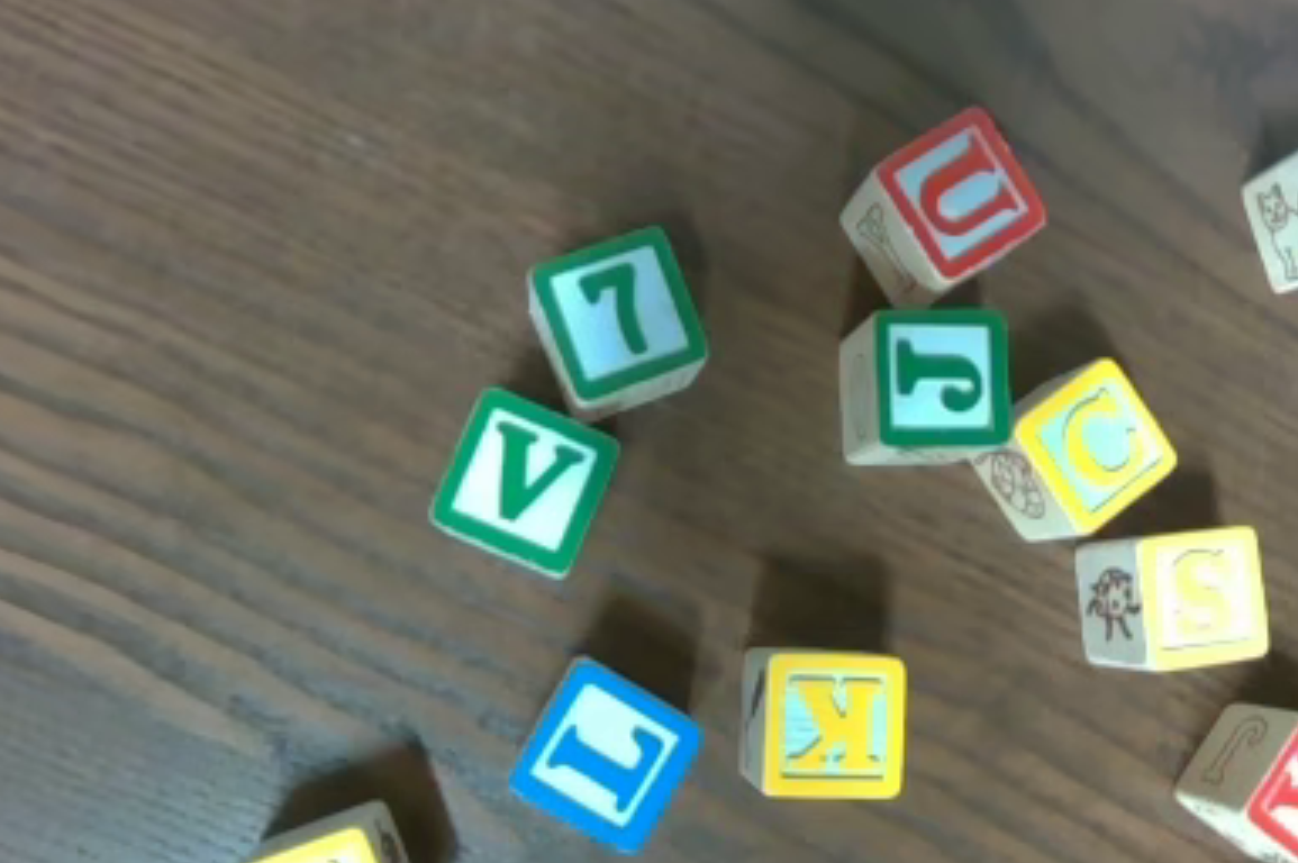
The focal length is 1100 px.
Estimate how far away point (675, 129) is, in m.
0.257
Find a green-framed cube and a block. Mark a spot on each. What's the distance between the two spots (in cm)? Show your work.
Green-framed cube: at (615, 318), depth ≈ 22.4 cm
Block: at (945, 210), depth ≈ 23.6 cm
Difference across the image ≈ 7.5 cm
Depth difference = 23.6 − 22.4 = 1.2 cm
Distance = √(difference across the image² + depth difference²) = √(7.5² + 1.2²) = 7.6 cm
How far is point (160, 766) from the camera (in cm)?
23.7
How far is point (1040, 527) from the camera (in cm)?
25.7
